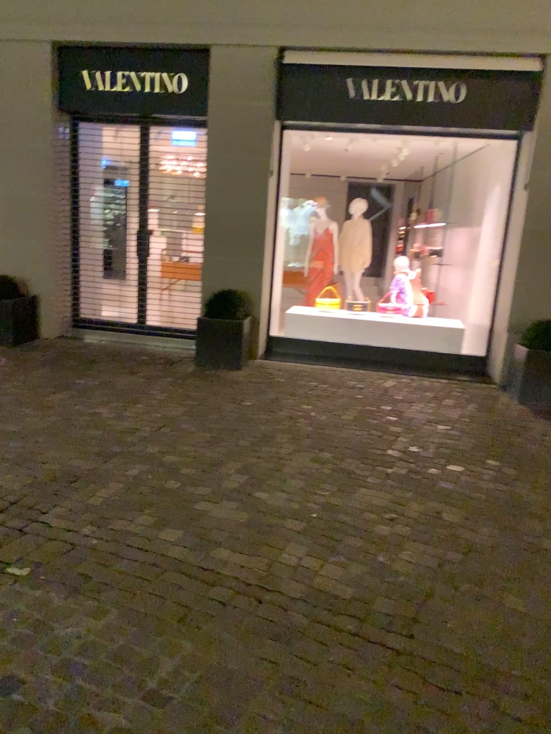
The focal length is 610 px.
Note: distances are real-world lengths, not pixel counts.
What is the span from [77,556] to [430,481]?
2034 mm

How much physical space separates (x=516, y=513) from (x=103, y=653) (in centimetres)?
224

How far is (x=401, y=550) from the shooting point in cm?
283

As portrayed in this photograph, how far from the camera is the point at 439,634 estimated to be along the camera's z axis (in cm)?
225

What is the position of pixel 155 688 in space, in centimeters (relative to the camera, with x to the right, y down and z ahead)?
(-36, 100, 186)

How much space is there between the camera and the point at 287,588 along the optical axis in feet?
8.14

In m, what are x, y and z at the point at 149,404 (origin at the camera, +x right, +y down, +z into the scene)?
(-0.96, 0.35, 4.70)

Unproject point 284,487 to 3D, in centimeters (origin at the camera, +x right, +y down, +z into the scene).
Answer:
(5, 72, 341)

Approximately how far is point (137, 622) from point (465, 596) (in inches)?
51.4

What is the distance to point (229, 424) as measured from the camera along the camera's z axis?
4371 mm

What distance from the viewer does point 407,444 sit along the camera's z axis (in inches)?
165

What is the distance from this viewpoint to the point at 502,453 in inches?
162

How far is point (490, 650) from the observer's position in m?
2.17

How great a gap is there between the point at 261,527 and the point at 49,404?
2.33m

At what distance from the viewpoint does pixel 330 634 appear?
2207 mm

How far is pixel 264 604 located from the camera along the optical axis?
2348mm

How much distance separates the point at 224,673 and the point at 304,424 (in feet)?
8.55

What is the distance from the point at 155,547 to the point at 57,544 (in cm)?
42
